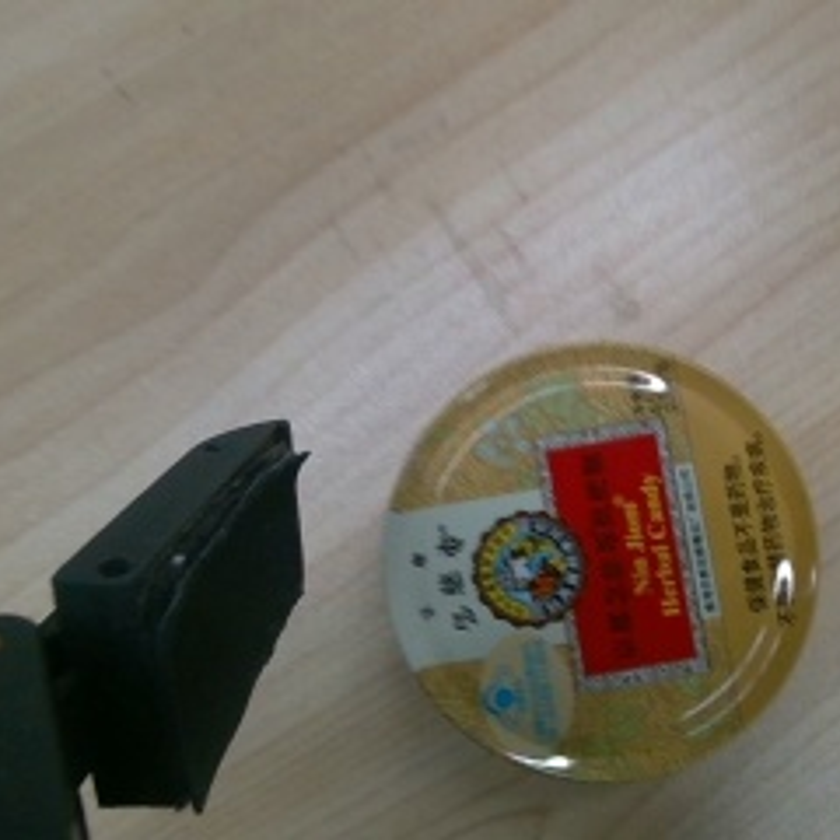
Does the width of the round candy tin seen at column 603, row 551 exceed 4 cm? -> yes
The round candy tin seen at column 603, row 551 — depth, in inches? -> 4.5 in
